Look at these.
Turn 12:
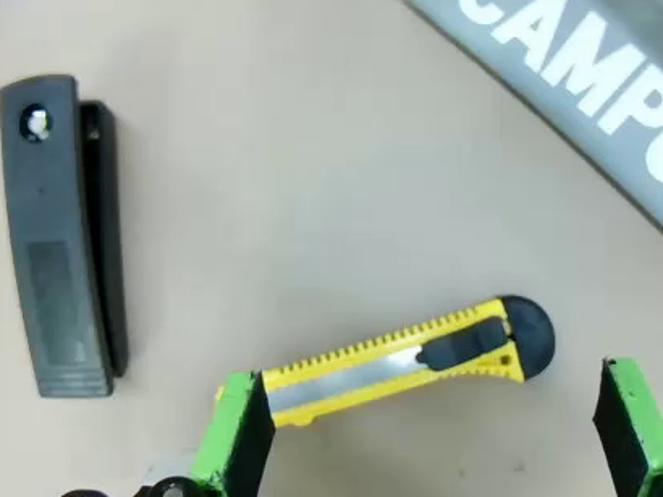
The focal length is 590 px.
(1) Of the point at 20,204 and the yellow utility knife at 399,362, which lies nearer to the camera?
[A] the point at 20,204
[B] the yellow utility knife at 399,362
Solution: A
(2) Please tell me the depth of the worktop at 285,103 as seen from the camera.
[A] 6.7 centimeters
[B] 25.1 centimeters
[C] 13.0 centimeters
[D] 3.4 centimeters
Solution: B
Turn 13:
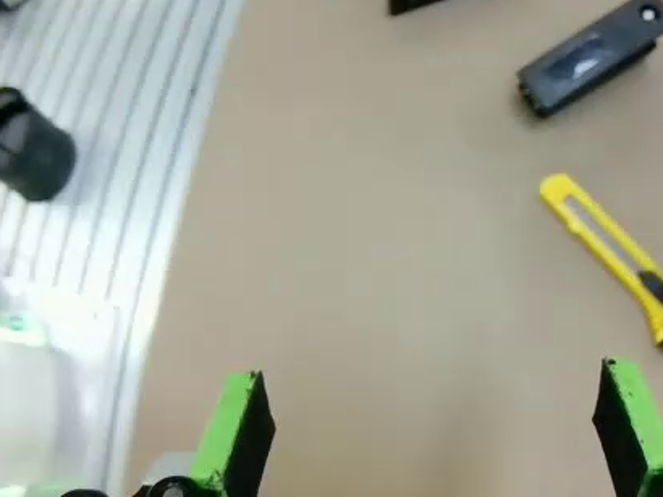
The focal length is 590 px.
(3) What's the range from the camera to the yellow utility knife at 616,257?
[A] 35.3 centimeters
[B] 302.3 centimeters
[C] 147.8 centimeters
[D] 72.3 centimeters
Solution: A
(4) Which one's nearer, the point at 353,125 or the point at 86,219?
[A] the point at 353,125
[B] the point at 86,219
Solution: A
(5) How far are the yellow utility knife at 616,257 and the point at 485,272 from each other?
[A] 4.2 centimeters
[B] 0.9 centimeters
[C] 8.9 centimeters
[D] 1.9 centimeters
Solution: C
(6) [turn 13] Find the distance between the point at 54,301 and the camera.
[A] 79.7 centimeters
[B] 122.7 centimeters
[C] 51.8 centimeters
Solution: C
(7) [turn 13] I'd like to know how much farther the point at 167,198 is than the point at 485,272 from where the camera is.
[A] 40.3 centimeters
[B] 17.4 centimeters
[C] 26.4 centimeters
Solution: B
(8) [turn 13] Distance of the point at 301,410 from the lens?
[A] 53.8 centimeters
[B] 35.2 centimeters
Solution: B
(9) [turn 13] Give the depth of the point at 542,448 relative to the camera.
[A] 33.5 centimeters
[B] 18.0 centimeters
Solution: A
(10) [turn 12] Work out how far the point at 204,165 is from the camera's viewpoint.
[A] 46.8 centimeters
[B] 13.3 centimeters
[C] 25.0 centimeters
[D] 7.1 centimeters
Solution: C
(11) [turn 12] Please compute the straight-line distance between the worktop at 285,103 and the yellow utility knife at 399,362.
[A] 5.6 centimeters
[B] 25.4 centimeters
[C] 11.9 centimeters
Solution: C
